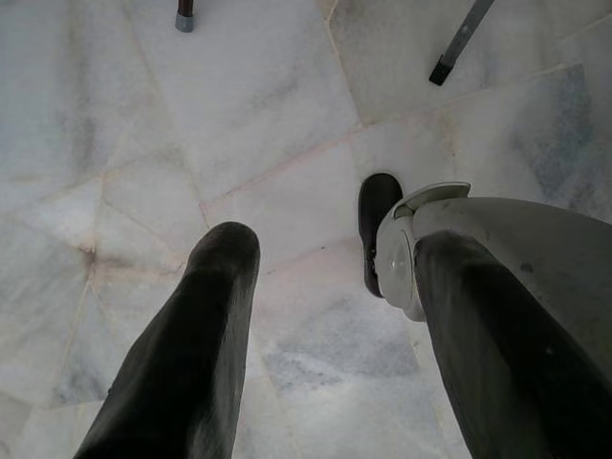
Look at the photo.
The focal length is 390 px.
What's the distance from my viewpoint to point (131, 276)?

Approx. 65.2 centimetres

How far is point (263, 320) from me, looking through this camera?

Approx. 64.6 centimetres

What's the distance to point (407, 357) from the camera position?

Approx. 63.6 centimetres

